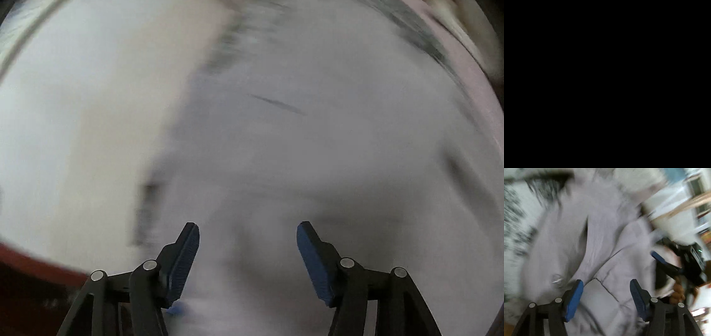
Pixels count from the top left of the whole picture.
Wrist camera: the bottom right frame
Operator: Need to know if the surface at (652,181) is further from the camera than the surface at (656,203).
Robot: no
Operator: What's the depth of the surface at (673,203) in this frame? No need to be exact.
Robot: 1.6 meters
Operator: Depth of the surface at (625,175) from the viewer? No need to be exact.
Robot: 0.9 meters
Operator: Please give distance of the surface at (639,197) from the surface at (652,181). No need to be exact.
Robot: 0.3 meters
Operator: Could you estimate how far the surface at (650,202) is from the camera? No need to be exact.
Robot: 1.7 meters
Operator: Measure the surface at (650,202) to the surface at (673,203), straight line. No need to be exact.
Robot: 0.6 meters
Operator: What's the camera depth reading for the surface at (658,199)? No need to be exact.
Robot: 1.6 meters
